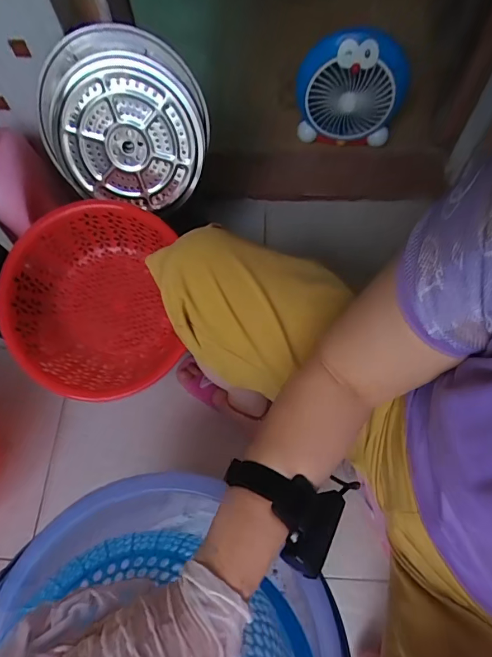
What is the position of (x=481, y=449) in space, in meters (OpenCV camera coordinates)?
(0.142, 0.073, 0.251)

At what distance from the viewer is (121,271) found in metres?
0.744

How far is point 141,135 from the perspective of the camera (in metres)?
0.694

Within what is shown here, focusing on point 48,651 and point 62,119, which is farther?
point 62,119

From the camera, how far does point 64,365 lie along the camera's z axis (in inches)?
27.58

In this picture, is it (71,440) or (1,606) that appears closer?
(1,606)

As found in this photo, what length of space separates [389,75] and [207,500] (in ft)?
2.927

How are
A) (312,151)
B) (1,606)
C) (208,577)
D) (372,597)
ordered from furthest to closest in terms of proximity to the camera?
(312,151)
(372,597)
(1,606)
(208,577)

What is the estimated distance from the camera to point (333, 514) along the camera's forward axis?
367mm

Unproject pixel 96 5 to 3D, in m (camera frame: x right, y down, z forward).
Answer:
(-0.233, -0.503, 0.646)

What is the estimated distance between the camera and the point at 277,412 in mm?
356

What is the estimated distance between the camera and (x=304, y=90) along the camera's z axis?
0.942m

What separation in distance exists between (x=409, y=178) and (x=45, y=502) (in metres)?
1.097

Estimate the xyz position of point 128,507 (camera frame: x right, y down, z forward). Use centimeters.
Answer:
(-12.8, 19.4, 45.2)

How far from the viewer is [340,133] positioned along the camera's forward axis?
39.38 inches

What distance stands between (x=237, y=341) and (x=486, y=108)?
0.715 meters

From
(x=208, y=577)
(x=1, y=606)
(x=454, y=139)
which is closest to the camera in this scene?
(x=208, y=577)

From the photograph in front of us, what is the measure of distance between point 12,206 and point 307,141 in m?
0.704

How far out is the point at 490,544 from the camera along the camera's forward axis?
0.863ft

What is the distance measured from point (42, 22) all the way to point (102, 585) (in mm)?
730

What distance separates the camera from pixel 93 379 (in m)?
0.692

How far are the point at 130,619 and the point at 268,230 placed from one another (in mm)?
863

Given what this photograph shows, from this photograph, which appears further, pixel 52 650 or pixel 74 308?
pixel 74 308
